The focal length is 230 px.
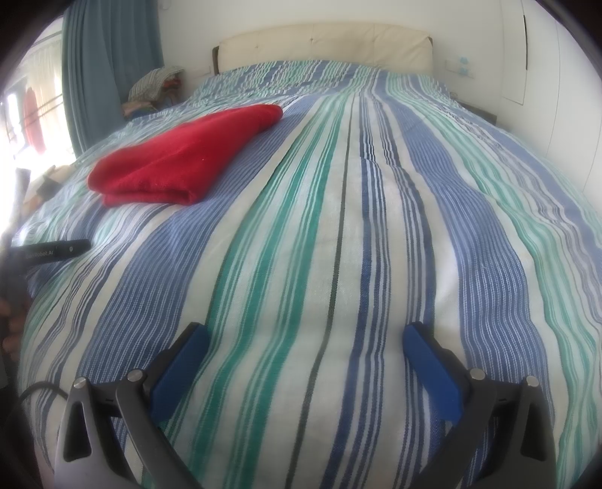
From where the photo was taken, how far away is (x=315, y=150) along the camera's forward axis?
0.21 meters

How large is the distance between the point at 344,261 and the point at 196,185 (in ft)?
0.42

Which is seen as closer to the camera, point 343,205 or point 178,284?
point 178,284

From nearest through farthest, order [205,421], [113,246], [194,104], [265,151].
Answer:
[205,421] < [113,246] < [265,151] < [194,104]

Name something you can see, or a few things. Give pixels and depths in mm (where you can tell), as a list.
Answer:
- cream headboard (323, 45)
- bedspread (357, 225): 137 mm
- blue curtain (101, 67)

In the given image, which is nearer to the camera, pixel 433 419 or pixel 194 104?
pixel 433 419

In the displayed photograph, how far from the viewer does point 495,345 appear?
0.270 ft

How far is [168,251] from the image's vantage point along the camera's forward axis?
12.7 centimetres

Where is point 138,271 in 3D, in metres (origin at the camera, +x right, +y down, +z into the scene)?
(-0.103, 0.008, 0.117)

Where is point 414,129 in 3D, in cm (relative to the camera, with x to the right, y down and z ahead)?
(15.5, -18.2, 26.4)

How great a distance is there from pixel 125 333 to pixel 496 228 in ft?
0.80

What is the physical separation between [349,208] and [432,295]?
0.250 feet

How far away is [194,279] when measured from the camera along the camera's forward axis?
0.11m

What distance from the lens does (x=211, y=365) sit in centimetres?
8.8

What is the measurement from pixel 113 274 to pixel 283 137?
224mm

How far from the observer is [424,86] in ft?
2.85

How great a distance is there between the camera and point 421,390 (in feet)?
0.26

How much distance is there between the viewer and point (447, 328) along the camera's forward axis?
0.10 metres
